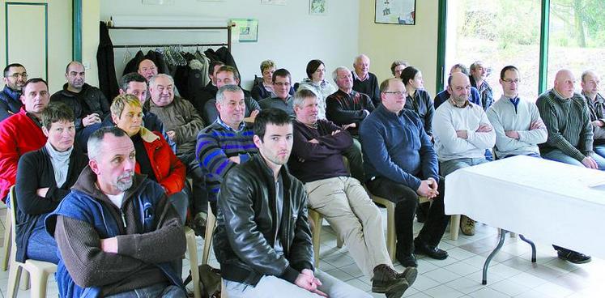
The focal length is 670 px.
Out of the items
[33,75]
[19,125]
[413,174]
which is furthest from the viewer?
[33,75]

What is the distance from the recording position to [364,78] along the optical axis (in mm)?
6691

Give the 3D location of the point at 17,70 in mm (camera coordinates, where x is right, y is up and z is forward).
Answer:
(-2099, 581, 4934)

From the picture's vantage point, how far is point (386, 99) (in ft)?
14.2

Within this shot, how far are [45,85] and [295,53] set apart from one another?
12.9 feet

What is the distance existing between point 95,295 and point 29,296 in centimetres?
138

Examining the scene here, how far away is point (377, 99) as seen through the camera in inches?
263

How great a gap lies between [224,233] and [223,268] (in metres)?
0.14

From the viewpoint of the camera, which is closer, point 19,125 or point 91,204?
point 91,204

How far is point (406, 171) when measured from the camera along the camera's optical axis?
14.3ft

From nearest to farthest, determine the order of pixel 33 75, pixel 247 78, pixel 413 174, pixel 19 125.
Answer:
pixel 19 125 → pixel 413 174 → pixel 33 75 → pixel 247 78

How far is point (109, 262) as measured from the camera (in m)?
2.39

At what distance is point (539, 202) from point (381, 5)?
4.87 m

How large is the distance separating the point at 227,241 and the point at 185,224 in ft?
3.08

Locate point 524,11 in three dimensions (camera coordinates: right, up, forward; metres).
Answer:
(2.28, 1.41, 6.88)

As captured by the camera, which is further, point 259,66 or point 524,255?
point 259,66

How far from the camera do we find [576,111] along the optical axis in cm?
526

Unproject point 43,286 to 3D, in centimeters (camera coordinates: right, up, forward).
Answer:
(-112, -59, 289)

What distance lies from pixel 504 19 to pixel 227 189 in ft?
17.0

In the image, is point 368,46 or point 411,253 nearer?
point 411,253

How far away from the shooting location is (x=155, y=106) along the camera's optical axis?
4.62m

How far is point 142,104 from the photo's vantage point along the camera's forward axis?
4105mm

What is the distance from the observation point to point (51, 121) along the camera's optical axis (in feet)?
10.6
